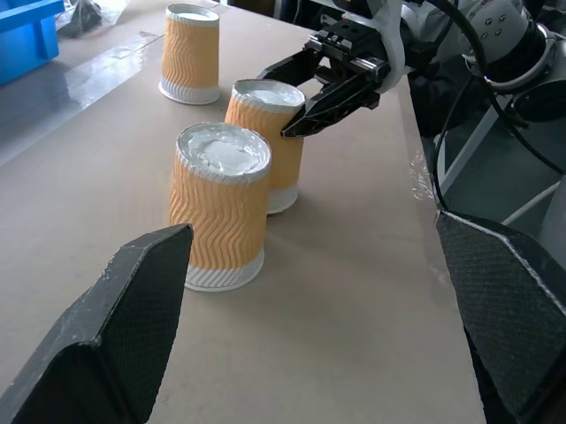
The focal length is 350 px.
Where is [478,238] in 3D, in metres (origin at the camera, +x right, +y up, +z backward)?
(0.045, -0.006, -0.080)

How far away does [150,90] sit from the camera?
0.40 metres

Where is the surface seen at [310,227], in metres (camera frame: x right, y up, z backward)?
(0.023, -0.011, -0.286)

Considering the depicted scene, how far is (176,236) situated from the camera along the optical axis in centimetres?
8.9

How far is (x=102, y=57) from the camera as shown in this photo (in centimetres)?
43.1

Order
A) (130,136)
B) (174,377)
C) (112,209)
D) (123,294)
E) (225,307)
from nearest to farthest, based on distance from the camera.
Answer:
(123,294), (174,377), (225,307), (112,209), (130,136)

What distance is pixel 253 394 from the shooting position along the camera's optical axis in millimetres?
179

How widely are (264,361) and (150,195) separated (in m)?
0.15

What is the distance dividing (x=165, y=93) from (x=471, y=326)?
0.39 meters

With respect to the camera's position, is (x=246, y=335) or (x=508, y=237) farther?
(x=246, y=335)

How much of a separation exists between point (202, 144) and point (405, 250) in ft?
0.61

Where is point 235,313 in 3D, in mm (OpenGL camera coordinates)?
(-29, -61, -213)

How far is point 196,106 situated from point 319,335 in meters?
0.29

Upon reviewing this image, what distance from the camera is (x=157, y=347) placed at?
0.07 metres

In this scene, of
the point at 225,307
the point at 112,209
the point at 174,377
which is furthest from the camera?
the point at 112,209

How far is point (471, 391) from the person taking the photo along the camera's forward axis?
0.21 metres

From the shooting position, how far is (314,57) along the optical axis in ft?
0.95

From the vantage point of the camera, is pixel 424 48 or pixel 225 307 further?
pixel 424 48

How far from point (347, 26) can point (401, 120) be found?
0.24 meters

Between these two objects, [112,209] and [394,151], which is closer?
[112,209]

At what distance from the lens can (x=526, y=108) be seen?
1.093ft

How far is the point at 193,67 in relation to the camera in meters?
0.37

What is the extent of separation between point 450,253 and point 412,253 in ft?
0.67
